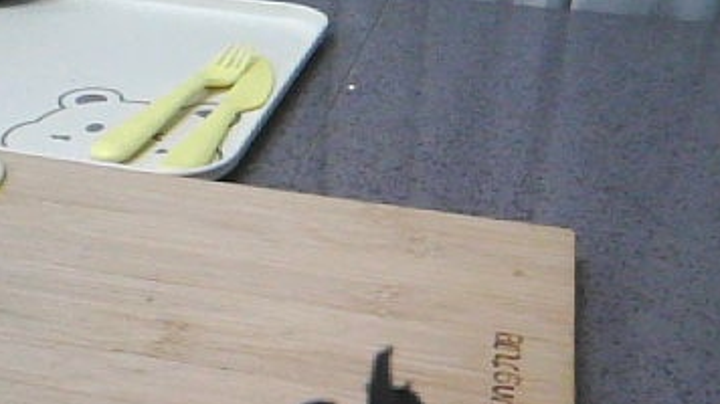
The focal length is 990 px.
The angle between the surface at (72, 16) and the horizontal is 0 deg.
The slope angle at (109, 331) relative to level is 0 deg.
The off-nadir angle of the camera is 61 deg.
